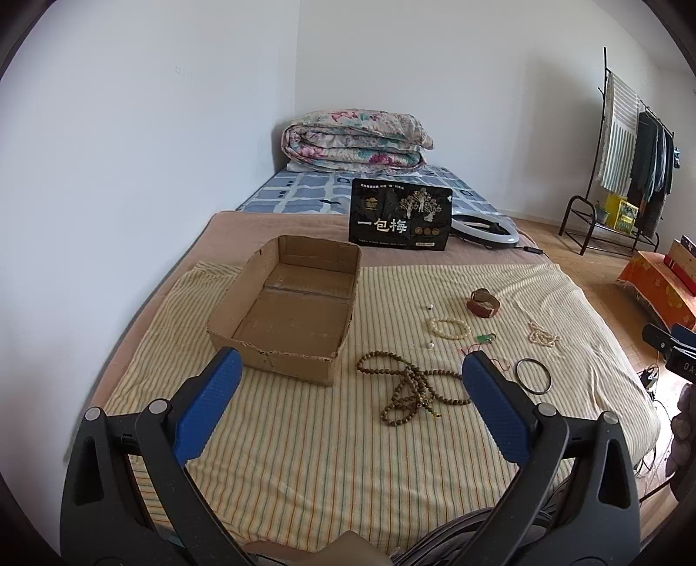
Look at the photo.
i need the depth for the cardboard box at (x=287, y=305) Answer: Maybe 16.4 in.
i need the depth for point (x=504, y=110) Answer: Maybe 54.8 in.
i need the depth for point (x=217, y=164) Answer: Maybe 26.1 in.
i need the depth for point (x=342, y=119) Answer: Maybe 43.3 in.
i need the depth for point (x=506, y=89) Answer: Maybe 51.1 in.
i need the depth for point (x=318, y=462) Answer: Maybe 9.0 in.
